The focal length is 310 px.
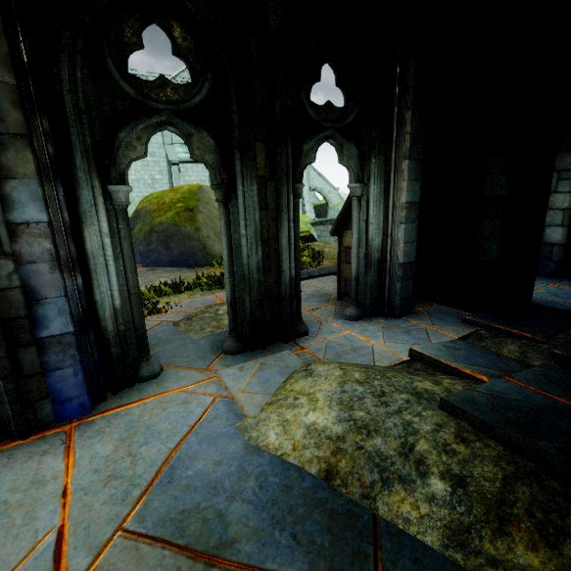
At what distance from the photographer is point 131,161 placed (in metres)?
3.22

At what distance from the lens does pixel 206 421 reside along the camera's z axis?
2.99 meters

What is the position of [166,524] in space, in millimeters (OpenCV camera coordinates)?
(-777, 1548, 2050)

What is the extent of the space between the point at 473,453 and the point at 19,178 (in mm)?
4006

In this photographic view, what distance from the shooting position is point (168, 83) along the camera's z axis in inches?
128

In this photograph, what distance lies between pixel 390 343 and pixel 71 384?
3842 millimetres

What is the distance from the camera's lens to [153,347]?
4.56 metres

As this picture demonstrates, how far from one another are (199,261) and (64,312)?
31.2 feet

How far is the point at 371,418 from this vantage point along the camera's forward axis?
261 centimetres

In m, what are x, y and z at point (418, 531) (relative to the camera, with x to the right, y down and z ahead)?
(0.82, 1.51, 1.95)

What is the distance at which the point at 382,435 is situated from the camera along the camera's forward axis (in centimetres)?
247

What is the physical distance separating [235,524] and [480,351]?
3.60m

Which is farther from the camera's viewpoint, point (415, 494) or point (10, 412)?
point (10, 412)

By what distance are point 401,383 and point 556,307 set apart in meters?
4.73

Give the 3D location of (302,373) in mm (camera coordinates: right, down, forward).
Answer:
(190, 1018, 3650)

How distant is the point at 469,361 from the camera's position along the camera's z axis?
3669mm

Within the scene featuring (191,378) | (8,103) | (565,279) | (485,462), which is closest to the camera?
(485,462)

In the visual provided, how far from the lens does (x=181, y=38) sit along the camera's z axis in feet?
10.6

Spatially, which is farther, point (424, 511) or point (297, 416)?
point (297, 416)

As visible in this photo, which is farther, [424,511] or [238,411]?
[238,411]

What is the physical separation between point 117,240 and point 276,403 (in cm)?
238

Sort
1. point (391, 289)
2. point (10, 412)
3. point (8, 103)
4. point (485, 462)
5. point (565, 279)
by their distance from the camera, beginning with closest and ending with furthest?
point (485, 462) → point (8, 103) → point (10, 412) → point (391, 289) → point (565, 279)

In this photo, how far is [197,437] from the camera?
2.79 meters
